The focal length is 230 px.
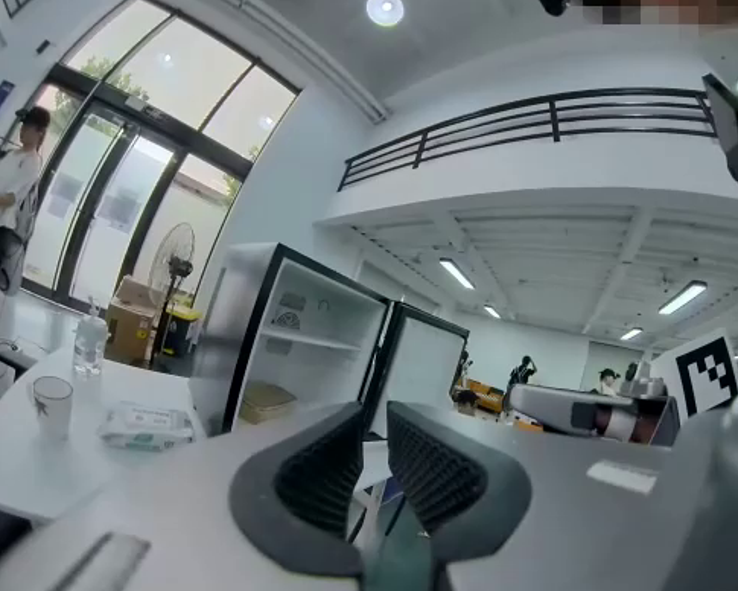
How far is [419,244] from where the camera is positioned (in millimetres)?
3605

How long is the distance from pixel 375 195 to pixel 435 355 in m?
2.372

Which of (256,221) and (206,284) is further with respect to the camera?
(256,221)

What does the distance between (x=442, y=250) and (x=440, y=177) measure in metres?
1.548

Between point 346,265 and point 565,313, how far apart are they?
4.574m

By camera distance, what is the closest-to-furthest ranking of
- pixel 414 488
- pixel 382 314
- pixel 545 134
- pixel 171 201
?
pixel 414 488 → pixel 382 314 → pixel 545 134 → pixel 171 201

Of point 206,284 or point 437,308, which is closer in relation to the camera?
point 206,284

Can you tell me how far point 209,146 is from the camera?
246.2cm

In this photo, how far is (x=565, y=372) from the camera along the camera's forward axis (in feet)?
14.899

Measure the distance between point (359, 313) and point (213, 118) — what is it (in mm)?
3715

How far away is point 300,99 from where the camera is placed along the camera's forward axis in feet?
9.611

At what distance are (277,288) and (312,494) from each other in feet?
2.086

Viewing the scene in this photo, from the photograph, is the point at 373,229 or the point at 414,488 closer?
the point at 414,488

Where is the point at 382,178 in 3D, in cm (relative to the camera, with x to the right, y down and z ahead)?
(17.3, -149.3, 274.3)

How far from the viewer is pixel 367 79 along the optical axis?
3.172m

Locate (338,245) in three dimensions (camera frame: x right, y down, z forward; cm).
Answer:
(-51.6, -83.8, 381.3)

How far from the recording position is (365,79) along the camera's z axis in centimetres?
315.5

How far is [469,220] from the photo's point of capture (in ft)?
8.156

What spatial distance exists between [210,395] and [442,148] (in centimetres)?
289.4

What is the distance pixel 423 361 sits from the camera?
2.476 ft

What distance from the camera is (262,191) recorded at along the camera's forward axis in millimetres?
2898

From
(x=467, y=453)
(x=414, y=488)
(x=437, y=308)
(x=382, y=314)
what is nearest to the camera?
(x=467, y=453)

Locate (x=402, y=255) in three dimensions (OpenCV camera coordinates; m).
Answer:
(0.651, -0.787, 4.400)
